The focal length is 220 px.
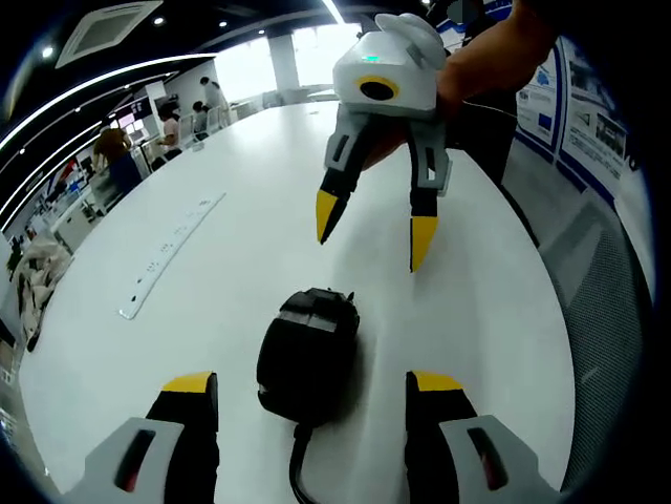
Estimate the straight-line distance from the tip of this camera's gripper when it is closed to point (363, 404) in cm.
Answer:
6.5

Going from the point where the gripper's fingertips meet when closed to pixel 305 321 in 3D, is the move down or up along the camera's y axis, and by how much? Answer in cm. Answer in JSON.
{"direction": "up", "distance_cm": 3.0}

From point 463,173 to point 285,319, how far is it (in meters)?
0.49

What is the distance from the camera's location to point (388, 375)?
0.16m

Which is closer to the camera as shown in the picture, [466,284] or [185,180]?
[466,284]

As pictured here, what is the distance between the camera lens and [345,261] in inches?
9.77

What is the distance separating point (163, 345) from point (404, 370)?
24.6 cm

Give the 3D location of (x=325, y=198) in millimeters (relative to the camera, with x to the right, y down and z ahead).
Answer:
(4, -58, 191)

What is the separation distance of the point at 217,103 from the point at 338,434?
4.14 metres

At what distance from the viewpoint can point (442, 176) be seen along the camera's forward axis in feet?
0.49

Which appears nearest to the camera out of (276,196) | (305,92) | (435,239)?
(435,239)

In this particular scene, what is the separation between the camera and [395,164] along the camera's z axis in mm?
425

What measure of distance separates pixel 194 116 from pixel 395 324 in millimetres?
3442

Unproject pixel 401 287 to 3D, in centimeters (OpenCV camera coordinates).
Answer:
(8.1, 2.2, 21.7)

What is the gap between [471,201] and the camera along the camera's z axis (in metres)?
0.32

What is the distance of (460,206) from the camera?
1.008ft

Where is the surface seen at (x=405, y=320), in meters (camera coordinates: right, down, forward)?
(0.078, 0.051, 0.192)

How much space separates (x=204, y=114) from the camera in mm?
2482

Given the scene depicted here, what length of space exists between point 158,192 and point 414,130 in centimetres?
66.9

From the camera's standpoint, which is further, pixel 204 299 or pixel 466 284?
pixel 204 299

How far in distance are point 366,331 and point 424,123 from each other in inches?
7.36

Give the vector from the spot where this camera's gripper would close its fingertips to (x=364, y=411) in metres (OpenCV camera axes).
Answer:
(0.029, 0.053, 0.027)

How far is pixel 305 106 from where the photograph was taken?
124.4cm

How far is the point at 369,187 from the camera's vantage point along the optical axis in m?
0.36

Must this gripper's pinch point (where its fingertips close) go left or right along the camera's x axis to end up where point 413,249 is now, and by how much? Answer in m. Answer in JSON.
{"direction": "right", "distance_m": 0.072}

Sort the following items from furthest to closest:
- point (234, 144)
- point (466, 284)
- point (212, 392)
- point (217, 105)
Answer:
point (217, 105), point (234, 144), point (466, 284), point (212, 392)

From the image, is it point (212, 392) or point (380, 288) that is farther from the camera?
point (380, 288)
